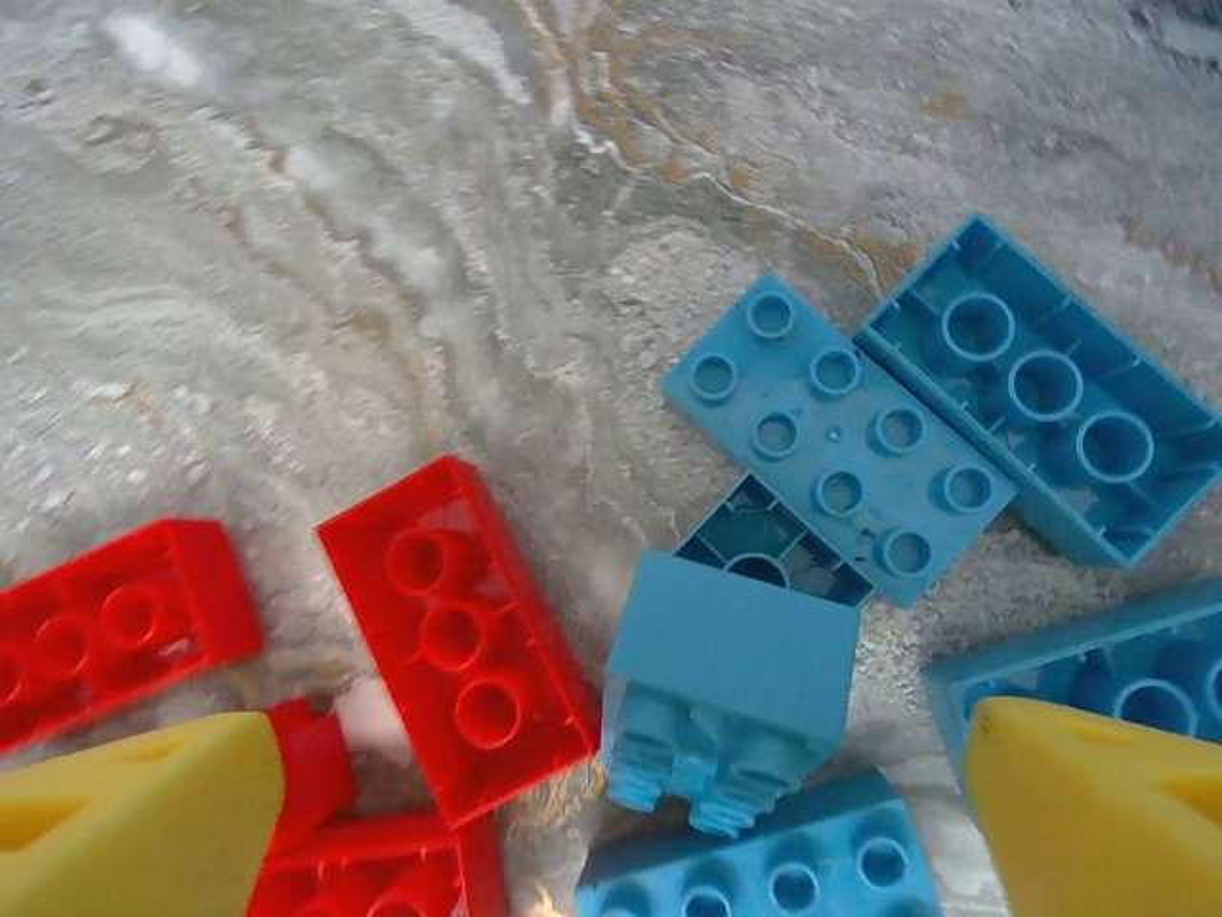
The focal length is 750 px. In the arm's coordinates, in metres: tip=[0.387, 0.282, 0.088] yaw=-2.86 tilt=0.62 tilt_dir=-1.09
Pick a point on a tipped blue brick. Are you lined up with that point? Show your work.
Tipped blue brick: at (736, 669)
Spot straight below the gripper: (625, 736)
Error right in the image ≈ 0.014 m
Error up in the image ≈ 0.009 m
Image right, in the arm's axes = (cos(yaw), sin(yaw)) = (cos(-2.86), sin(-2.86)) = (-0.961, -0.278)
Image up, in the arm's axes = (-sin(yaw), cos(yaw)) = (0.278, -0.961)
Move = error right * image right + error up * image up = 0.014 * (-0.961, -0.278) + 0.009 * (0.278, -0.961) = (-0.011, -0.013) m
Target = tip + move = (0.387, 0.282) + (-0.011, -0.013) = (0.376, 0.269) m
Distance to move = sqrt((-0.011)^2 + (-0.013)^2) = 0.017 m
Lined up (within 0.02 m)? 0.017 < 0.02, so yes
